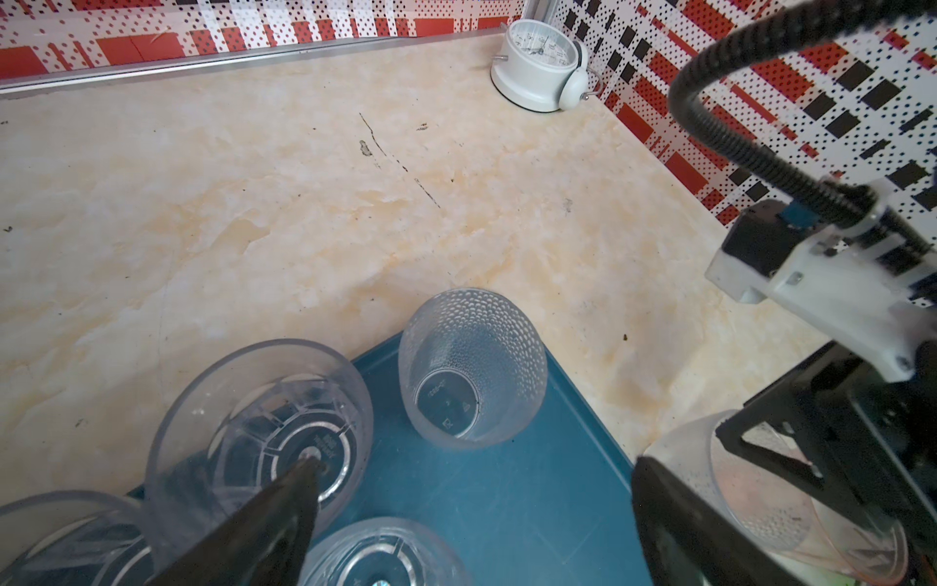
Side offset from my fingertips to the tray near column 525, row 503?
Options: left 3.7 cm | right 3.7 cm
right 3.7 cm

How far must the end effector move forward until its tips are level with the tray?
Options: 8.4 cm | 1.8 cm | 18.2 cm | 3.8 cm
8.4 cm

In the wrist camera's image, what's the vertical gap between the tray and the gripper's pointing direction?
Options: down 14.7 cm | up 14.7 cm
down 14.7 cm

